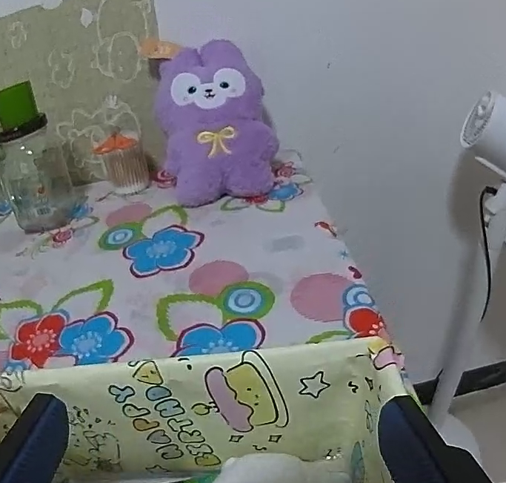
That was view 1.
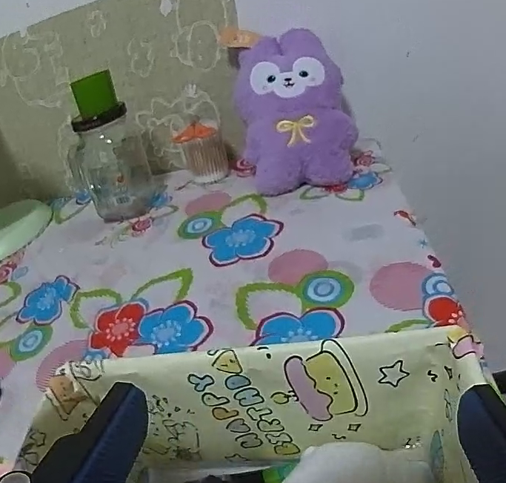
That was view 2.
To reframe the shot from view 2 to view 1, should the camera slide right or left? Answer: right
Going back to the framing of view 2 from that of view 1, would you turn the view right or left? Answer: left
